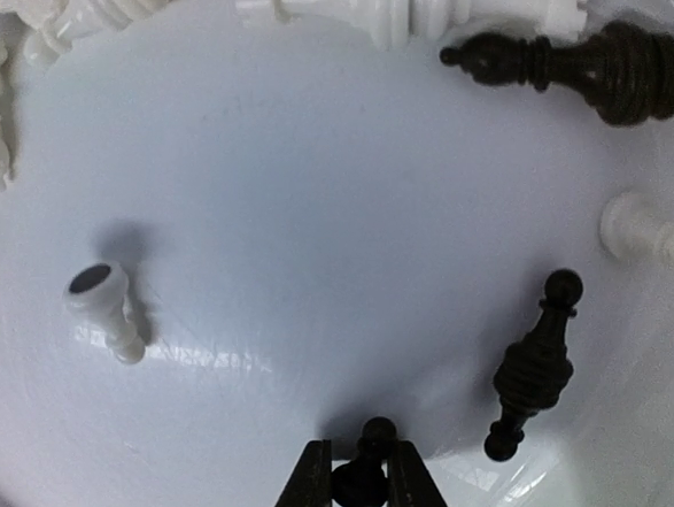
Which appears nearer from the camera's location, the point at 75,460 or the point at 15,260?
the point at 15,260

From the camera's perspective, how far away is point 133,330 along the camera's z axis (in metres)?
0.085

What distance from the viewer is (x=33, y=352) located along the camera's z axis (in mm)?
92

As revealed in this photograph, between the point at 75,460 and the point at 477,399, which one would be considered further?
the point at 75,460

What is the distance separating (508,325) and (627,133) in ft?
0.161

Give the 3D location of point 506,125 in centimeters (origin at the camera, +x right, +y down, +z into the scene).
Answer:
(3.2, -2.4, 6.5)

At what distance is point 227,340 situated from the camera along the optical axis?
3.32 inches

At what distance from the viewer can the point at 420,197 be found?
7.1cm

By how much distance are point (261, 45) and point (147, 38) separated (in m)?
0.024

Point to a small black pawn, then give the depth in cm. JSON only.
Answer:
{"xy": [365, 468], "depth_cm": 8.4}

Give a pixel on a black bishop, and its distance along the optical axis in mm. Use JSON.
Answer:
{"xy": [532, 370], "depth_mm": 70}

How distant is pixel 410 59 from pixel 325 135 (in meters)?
0.021

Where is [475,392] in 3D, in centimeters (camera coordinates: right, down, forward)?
(3.3, 3.3, 8.5)

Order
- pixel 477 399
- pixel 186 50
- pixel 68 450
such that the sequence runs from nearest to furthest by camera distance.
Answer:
1. pixel 186 50
2. pixel 477 399
3. pixel 68 450

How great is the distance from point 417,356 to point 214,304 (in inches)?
1.80

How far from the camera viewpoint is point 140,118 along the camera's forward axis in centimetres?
6.9

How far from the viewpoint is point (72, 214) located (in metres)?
0.077

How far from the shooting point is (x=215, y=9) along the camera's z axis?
0.061 metres

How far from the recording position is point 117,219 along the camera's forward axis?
0.250 feet
